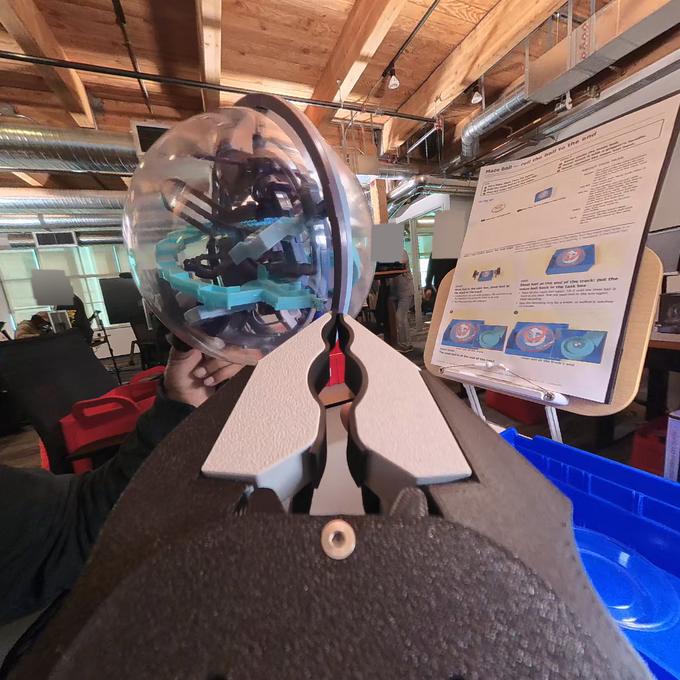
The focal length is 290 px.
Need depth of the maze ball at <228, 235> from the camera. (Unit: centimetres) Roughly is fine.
15 cm
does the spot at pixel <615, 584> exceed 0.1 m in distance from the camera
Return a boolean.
true
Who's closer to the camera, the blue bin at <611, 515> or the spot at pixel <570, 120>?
the blue bin at <611, 515>
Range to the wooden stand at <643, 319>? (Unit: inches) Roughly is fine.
14 in
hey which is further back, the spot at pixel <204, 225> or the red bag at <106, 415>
the red bag at <106, 415>
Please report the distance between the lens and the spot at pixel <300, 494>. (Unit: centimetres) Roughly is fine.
43 cm
